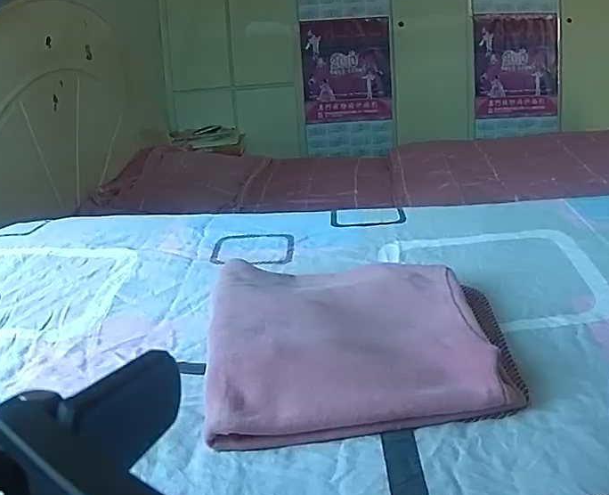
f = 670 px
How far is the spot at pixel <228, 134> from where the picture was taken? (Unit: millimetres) Roughly 2888 millimetres.
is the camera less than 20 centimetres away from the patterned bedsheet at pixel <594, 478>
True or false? false
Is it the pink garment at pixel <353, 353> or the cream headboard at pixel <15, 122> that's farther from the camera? Farther: the cream headboard
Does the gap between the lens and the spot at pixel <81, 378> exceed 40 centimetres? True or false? true
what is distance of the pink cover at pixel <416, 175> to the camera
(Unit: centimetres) Close to 200 centimetres.
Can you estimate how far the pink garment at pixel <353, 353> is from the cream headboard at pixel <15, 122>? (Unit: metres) About 1.27 metres apart.
